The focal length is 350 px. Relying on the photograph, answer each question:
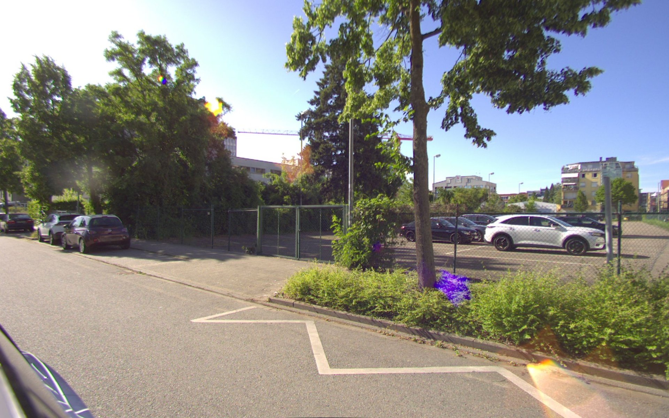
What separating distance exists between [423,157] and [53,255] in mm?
15304

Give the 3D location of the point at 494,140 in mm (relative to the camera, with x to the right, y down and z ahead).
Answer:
(2694, -1067, 5663)

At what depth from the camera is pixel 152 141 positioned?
1845cm

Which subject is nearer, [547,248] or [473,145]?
[473,145]

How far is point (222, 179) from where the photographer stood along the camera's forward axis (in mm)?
25066

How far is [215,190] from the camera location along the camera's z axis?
24554 mm

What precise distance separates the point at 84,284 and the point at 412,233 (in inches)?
309

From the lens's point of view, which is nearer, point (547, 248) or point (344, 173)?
point (547, 248)

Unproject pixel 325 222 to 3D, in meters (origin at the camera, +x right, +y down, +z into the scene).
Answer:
(-0.30, 1.25, 31.35)

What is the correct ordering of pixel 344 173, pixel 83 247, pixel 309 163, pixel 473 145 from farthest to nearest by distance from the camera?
1. pixel 309 163
2. pixel 344 173
3. pixel 83 247
4. pixel 473 145

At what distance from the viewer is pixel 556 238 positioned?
14229 millimetres

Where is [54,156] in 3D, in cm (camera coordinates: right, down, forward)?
(-1482, -271, 1875)

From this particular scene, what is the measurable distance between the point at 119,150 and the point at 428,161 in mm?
23983

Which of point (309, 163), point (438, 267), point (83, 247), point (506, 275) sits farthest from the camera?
point (309, 163)

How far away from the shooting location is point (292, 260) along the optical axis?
37.6ft

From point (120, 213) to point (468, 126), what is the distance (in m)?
21.9

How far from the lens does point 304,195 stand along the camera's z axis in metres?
30.4

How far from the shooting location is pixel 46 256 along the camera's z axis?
43.8ft

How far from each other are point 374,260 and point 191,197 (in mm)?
16766

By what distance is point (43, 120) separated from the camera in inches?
776

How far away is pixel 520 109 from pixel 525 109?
68 millimetres

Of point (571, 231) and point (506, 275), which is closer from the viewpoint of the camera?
point (506, 275)

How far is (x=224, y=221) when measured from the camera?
2348cm
